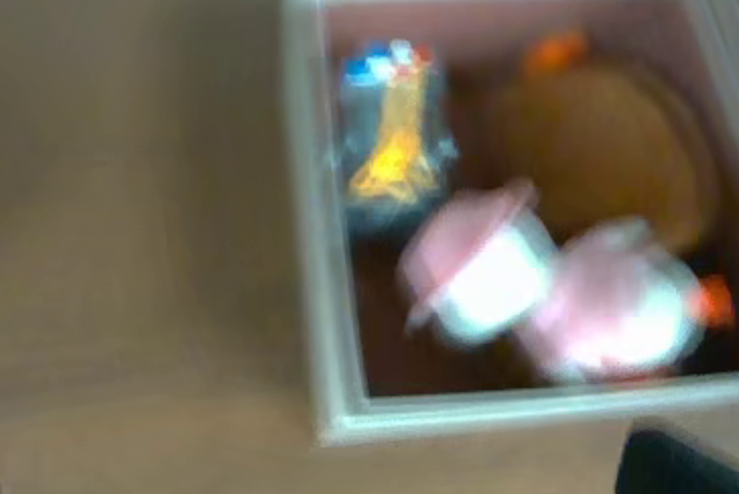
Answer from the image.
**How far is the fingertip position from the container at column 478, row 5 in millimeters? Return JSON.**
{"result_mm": 267}

